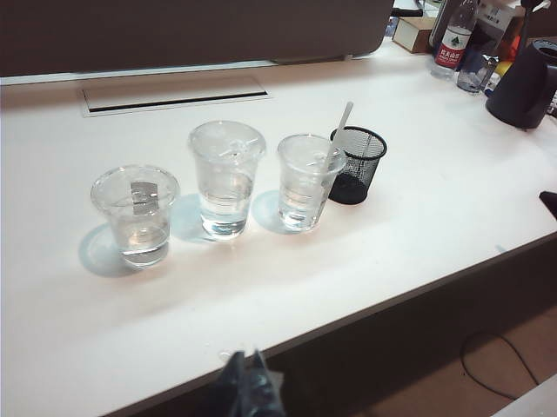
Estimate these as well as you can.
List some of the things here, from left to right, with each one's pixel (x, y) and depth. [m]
black monitor: [37, 36]; 0.744 m
clear drinking glass: [137, 201]; 0.461 m
clear drinking glass: [227, 154]; 0.473 m
clear drinking glass: [305, 186]; 0.528 m
black mesh pen holder: [364, 148]; 0.648 m
brown cardboard box: [412, 34]; 1.210 m
plastic water bottle: [462, 22]; 1.030 m
clear drinking glass: [478, 68]; 1.042 m
black pitcher: [522, 97]; 0.912 m

